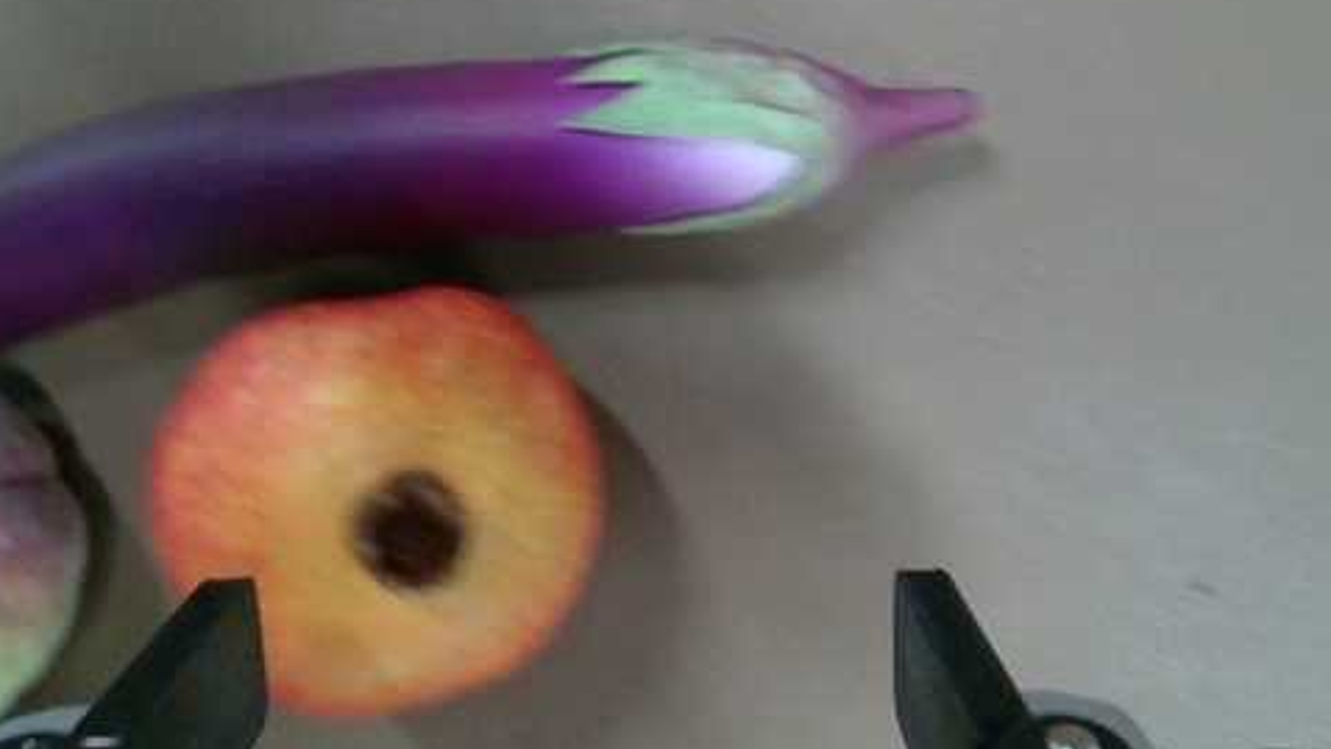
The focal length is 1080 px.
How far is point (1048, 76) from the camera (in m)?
0.223
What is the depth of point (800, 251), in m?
0.227
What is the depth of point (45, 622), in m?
0.215
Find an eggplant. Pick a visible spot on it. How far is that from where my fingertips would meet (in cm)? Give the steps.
Where the fingertips would meet: at (579, 622), depth ≈ 16.4 cm
Eggplant: at (664, 135), depth ≈ 20.3 cm
Ahead = object depth - fingertip depth = 20.3 - 16.4 = 3.9 cm
Right of the fingertips ≈ 1.3 cm
Down from the fingertips ≈ -7.8 cm
Distance = √(ahead² + right² + down²) = √(3.9² + 1.3² + (-7.8)²) = 8.8 cm
